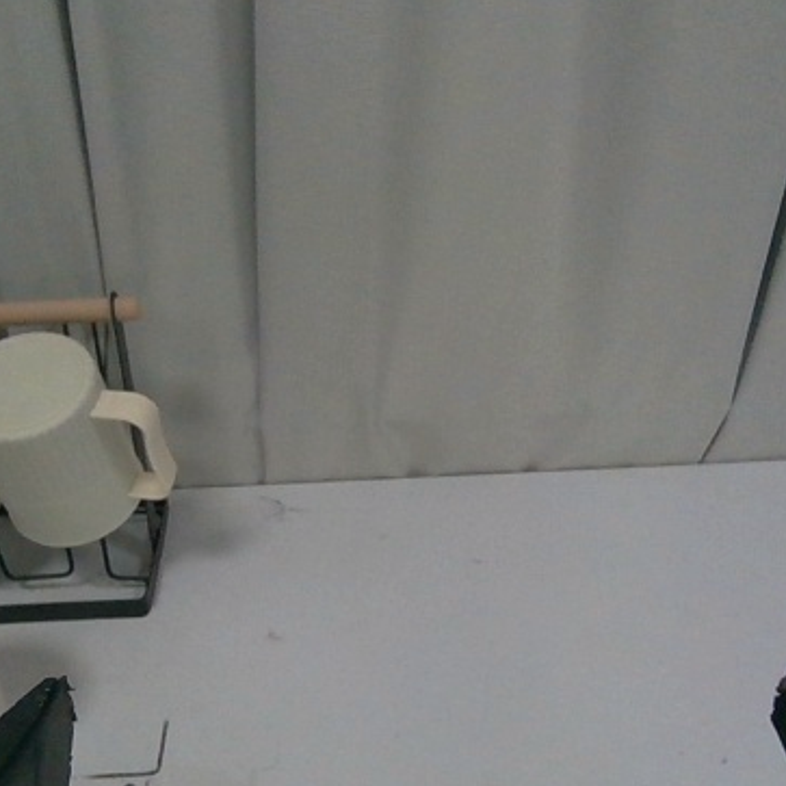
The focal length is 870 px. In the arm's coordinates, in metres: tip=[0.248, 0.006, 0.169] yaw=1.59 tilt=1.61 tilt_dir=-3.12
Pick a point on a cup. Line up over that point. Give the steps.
Cup: at (40, 418)
Where the gripper would land: below the image
Gap right in the image ≈ -0.150 m
Gap up in the image ≈ 0.312 m
Image right, in the arm's axes = (cos(yaw), sin(yaw)) = (cos(1.59), sin(1.59)) = (-0.019, 1.000)
Image up, in the arm's axes = (-sin(yaw), cos(yaw)) = (-1.000, -0.019)
Move = gap right × image right + gap up × image up = -0.150 × (-0.019, 1.000) + 0.312 × (-1.000, -0.019) = (-0.309, -0.156) m
New position = tip + move = (0.248, 0.006) + (-0.309, -0.156) = (-0.061, -0.150) m
Length of the move = √((-0.309)² + (-0.156)²) = 0.346 m
Lined up already (within 0.02 m)? 0.346 ≥ 0.02, so no
